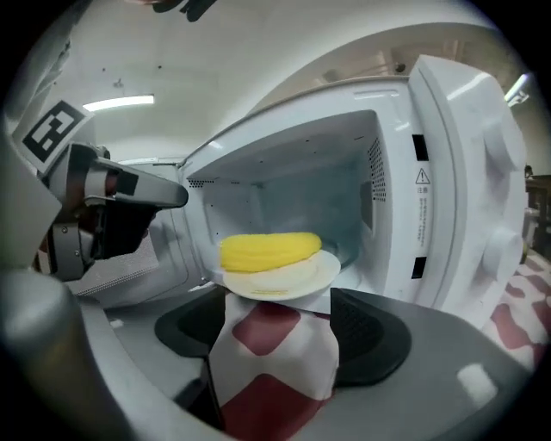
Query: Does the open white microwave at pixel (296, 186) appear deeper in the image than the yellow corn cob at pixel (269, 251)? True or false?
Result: True.
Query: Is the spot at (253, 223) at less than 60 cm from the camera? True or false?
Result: True.
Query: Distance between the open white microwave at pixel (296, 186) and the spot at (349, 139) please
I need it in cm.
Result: 22.7 cm.
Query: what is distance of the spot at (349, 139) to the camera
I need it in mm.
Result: 133 mm.
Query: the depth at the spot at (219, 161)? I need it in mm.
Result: 164 mm.
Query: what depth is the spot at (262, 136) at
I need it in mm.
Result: 121 mm.
